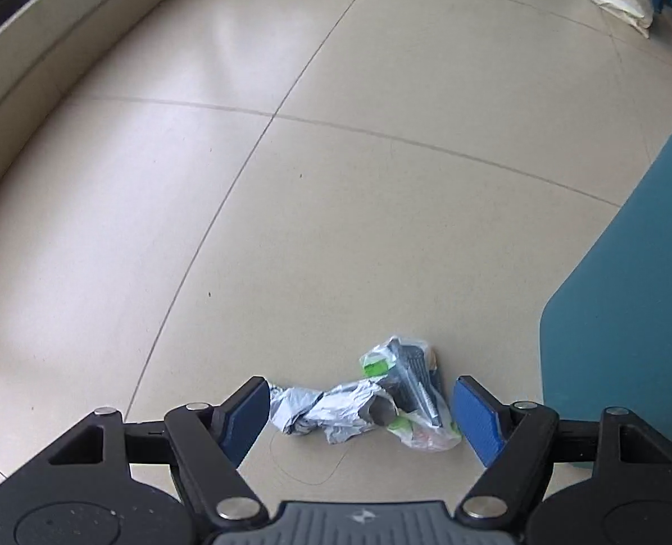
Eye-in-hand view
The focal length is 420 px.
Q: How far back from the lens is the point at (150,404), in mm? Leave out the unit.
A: 386
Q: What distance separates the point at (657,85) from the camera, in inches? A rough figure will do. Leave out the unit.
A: 25
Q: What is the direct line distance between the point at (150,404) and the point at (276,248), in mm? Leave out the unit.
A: 218
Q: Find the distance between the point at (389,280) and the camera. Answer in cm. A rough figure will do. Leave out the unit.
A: 44
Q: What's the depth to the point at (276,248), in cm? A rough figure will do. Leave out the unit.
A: 46
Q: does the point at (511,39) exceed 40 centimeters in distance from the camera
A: yes
